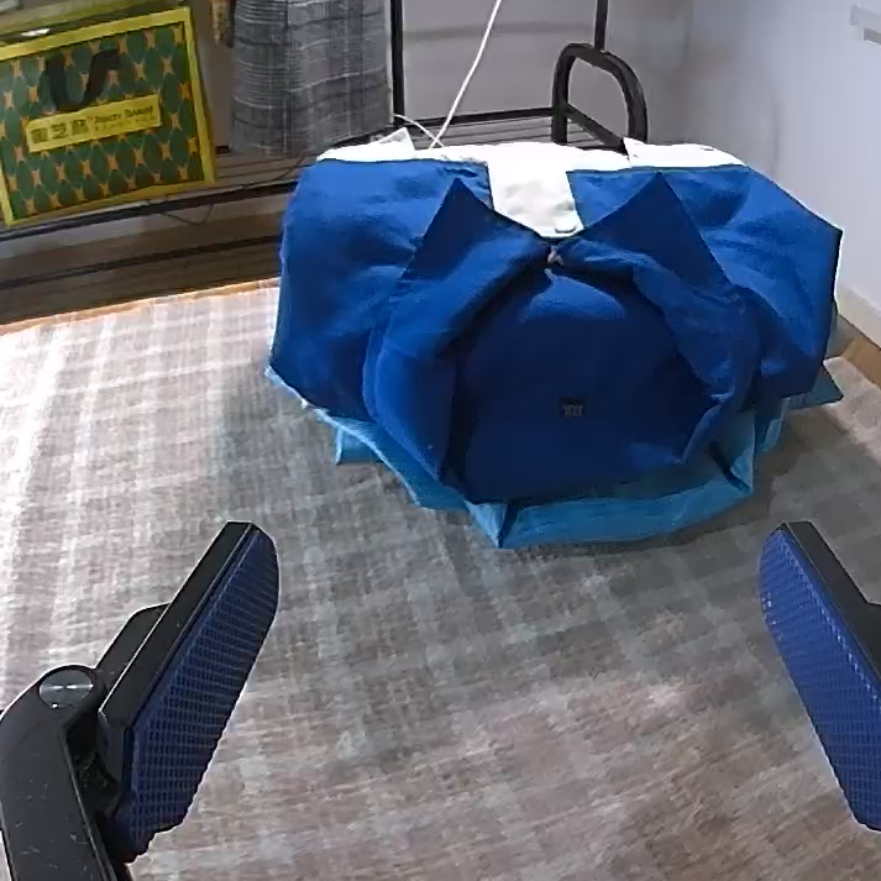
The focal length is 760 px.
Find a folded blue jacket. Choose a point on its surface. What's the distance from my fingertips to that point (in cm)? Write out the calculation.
Where the fingertips would meet: at (527, 538), depth ≈ 12.9 cm
Folded blue jacket: at (560, 324), depth ≈ 39.2 cm
Ahead = object depth - fingertip depth = 39.2 - 12.9 = 26.3 cm
Right of the fingertips ≈ 1.9 cm
Down from the fingertips ≈ -3.9 cm
Total distance = √(ahead² + right² + down²) = √(26.3² + 1.9² + (-3.9)²) = 26.7 cm
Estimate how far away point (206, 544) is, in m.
0.377
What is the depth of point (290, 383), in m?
0.381
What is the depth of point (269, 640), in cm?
32.9
